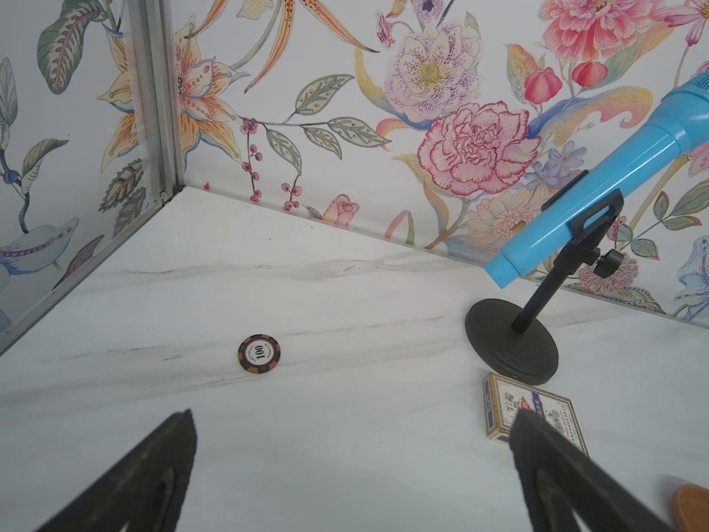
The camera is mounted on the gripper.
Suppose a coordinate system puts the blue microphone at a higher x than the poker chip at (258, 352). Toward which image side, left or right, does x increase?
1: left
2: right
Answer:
2: right
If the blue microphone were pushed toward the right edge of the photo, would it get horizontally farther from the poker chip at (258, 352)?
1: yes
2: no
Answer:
1: yes
